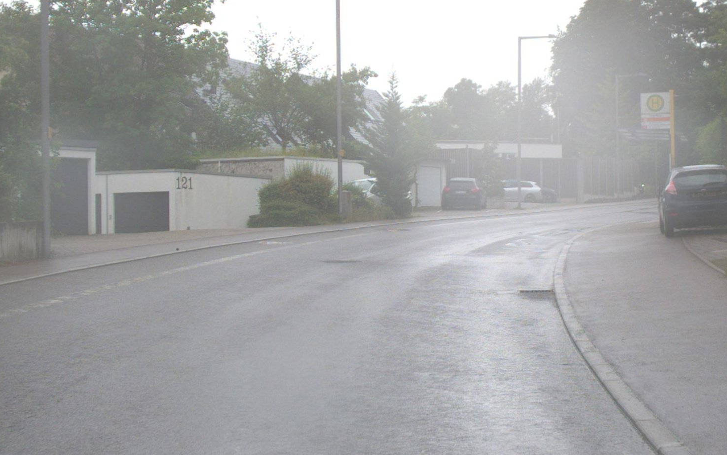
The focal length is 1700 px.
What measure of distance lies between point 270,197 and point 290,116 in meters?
12.8

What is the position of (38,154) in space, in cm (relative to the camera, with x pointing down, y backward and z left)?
(-129, -3002, 575)

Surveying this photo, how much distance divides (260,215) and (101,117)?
34.8 feet

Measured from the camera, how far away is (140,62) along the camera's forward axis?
70.0 metres

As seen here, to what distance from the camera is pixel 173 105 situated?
68986 millimetres

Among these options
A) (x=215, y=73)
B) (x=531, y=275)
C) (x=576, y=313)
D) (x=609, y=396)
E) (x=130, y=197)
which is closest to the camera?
(x=609, y=396)

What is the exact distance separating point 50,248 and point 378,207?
2926cm

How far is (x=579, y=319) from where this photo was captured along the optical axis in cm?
1869

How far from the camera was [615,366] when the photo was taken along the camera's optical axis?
46.1 ft

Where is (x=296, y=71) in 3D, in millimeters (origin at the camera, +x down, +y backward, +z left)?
(-6717, -73672, 2905)

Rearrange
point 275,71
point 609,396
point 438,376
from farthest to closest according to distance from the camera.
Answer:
point 275,71 > point 438,376 > point 609,396

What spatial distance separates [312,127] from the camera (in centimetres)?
7299

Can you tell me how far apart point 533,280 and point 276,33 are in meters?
48.8

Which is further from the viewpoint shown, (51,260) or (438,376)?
(51,260)

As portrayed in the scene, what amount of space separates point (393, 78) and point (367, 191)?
18.6m

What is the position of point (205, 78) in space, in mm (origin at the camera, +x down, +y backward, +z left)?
(-6045, -69375, 6478)

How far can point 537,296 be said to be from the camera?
22.8 meters

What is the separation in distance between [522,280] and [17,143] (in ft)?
34.0

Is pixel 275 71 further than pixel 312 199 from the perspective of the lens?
Yes

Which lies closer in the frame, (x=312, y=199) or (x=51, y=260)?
(x=51, y=260)

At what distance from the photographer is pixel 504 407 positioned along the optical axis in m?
11.9

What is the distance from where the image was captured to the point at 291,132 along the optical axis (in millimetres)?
75127

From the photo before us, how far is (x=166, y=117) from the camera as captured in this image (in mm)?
66167
